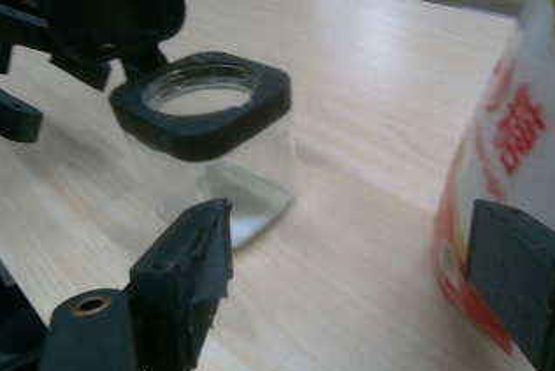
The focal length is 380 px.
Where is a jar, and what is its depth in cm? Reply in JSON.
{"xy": [211, 148], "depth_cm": 16.6}
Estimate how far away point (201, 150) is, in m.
0.165
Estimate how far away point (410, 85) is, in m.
0.369
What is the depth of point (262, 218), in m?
0.232
